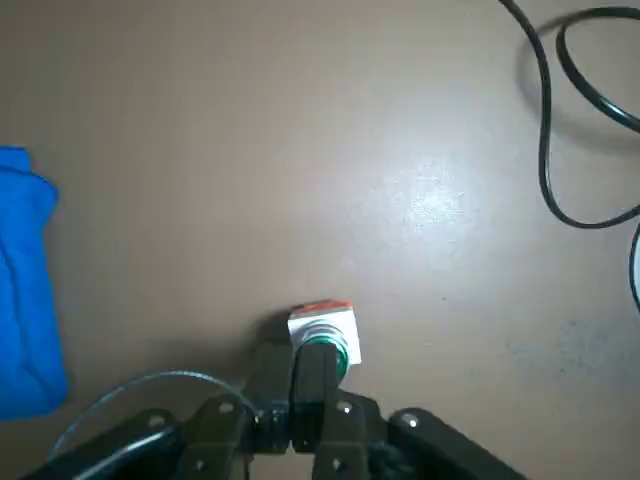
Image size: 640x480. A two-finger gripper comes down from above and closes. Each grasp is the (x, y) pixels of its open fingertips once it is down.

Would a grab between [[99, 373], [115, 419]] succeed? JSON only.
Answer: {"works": true}

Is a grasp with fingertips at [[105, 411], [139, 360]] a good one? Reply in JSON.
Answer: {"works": false, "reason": "slips"}

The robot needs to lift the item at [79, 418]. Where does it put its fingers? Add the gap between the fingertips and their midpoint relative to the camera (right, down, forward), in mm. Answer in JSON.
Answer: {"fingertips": [[104, 358], [140, 413]], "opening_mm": 45, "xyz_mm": [-138, 98, 263]}

